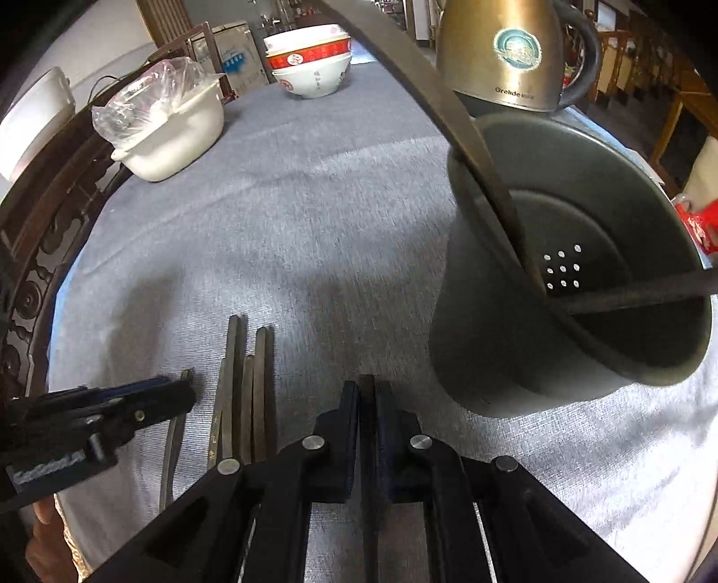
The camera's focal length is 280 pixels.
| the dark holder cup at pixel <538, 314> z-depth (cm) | 4 |
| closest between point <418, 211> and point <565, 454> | point <565, 454> |
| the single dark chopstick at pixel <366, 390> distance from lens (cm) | 13 |
